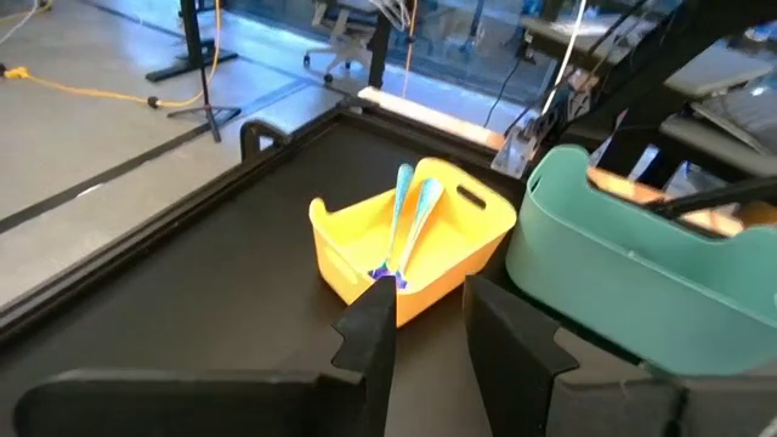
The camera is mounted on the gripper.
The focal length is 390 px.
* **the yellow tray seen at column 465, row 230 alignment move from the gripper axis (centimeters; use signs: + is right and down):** 7.8, 11.7
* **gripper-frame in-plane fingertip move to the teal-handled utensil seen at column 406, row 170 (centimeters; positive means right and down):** 0.6, 5.0
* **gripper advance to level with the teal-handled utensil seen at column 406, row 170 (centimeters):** 38.1
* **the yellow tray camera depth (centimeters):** 48.1
